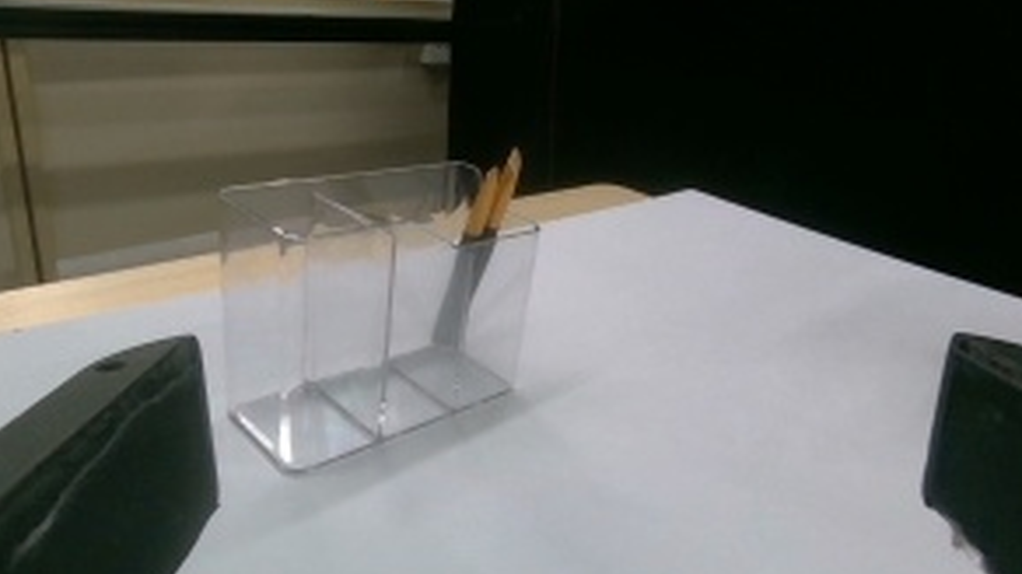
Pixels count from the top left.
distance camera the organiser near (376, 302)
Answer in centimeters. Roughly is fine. That's 29 centimeters.
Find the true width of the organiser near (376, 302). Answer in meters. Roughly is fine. Somewhere near 0.13 meters.
